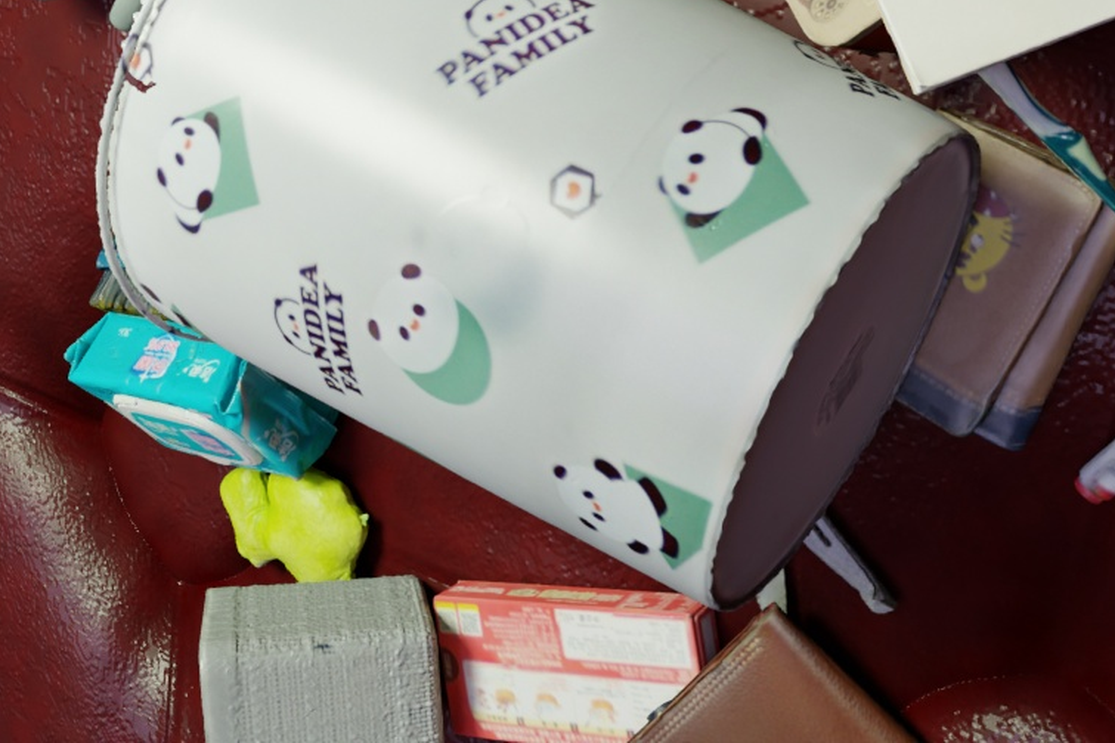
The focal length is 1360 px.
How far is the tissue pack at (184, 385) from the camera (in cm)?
73.5
